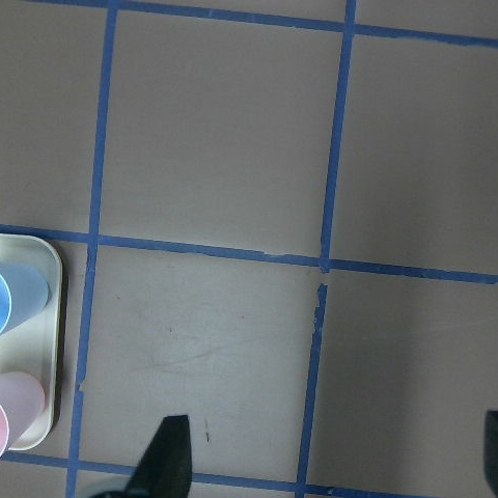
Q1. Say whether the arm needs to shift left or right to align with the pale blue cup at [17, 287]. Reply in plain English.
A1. Measured against the claw, the pale blue cup at [17, 287] lies left.

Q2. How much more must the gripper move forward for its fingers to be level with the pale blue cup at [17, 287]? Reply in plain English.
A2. Along the gripper's pointing direction, the pale blue cup at [17, 287] lies ahead of the fingertips by 26.8 centimeters.

